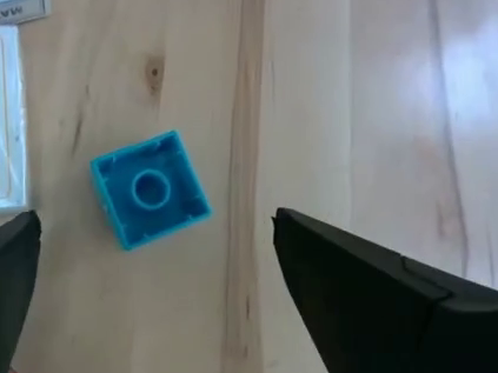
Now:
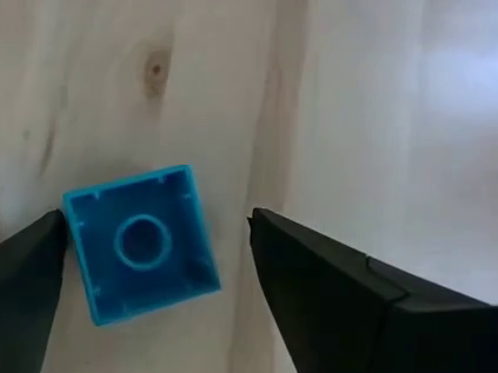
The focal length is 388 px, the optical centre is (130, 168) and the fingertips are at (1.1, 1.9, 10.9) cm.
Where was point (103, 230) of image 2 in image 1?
[121, 183]
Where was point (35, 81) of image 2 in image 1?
[66, 83]
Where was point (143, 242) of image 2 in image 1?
[151, 190]
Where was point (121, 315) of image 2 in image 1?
[143, 240]
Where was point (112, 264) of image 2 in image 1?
[131, 207]
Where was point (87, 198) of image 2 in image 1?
[108, 161]
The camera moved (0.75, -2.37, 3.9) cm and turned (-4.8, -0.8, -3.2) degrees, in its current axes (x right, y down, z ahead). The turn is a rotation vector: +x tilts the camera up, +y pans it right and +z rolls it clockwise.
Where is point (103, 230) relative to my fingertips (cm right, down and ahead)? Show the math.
Same point in image 1: (121, 183)
Lens distortion: small
Without the rotation = (121, 183) rotated by (4.8, 0.8, 3.2) degrees = (127, 150)
Shift in y = 150 - 230 = -80 px
Pixels from centre = 150 - 168 = -18 px
Depth = (focal length · move down - pixels from centre · move ahead) / shift = (388 · (-2.37) - (-18) · 3.9) / (-80) = (-919.56 - (-70.2)) / (-80) = -849.36 / (-80) = 10.6 cm
Right of the camera = (x - centre x) · depth / focal length = (103 - 130) · 10.6 / 388 = -0.7 cm
Down from the camera = (y - centre y) · depth / focal length = (230 - 168) · 10.6 / 388 = 1.7 cm
From the fingertips = (right, down, depth) - fingertips = (-0.7, 1.7, 10.6) - (1.1, 1.9, 10.9) = (-1.8, -0.2, -0.3) cm
Between the fingers? yes
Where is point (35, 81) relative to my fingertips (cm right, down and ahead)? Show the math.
Same point in image 1: (66, 83)
Lens distortion: small
Without the rotation = (66, 83) rotated by (4.8, 0.8, 3.2) degrees = (76, 45)
Shift in x = 76 - 35 = 41 px
Pixels from centre = 76 - 130 = -54 px
Depth = (focal length · move right - pixels from centre · move ahead) / shift = (388 · 0.75 - (-54) · 3.9) / 41 = (291 - (-210.6)) / 41 = 501.6 / 41 = 12.2 cm
Right of the camera = (x - centre x) · depth / focal length = (35 - 130) · 12.2 / 388 = -3.0 cm
Down from the camera = (y - centre y) · depth / focal length = (81 - 168) · 12.2 / 388 = -2.7 cm
From the fingertips = (right, down, depth) - fingertips = (-3.0, -2.7, 12.2) - (1.1, 1.9, 10.9) = (-4.1, -4.6, 1.3) cm
Between the fingers? no
